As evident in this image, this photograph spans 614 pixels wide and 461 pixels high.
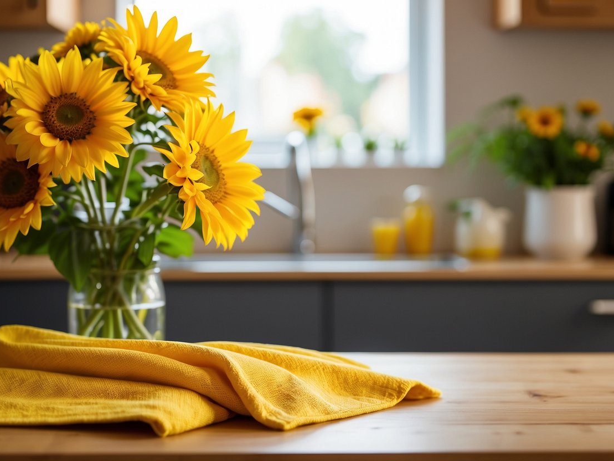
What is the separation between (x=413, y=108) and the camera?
119 inches

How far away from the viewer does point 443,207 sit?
2.86 metres

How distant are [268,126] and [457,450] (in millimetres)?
2486

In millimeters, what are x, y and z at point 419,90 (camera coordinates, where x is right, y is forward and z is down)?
(460, 3022, -574)

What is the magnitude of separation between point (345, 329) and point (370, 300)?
0.38 ft

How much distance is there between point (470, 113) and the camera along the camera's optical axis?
9.32ft

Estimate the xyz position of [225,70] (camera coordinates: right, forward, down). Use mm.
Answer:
(-340, 3056, -663)

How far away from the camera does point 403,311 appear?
220 cm

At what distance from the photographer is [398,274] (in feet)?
7.09

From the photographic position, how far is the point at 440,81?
285 centimetres

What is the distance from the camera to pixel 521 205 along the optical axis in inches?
113

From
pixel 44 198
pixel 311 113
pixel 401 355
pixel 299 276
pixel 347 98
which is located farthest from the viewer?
pixel 347 98

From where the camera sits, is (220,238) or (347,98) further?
(347,98)

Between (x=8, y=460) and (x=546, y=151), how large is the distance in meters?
2.27

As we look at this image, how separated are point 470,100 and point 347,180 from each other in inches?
22.2

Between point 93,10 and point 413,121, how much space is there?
1325 mm

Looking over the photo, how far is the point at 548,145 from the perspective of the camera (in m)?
2.57

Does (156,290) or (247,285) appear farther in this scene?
(247,285)

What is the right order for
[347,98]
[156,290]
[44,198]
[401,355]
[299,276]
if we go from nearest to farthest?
[44,198] → [156,290] → [401,355] → [299,276] → [347,98]

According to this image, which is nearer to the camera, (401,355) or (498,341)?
(401,355)

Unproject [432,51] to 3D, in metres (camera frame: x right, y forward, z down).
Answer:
(0.50, 2.94, -0.71)

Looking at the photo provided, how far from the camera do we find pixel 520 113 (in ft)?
8.46

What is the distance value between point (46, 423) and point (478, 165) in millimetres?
2372
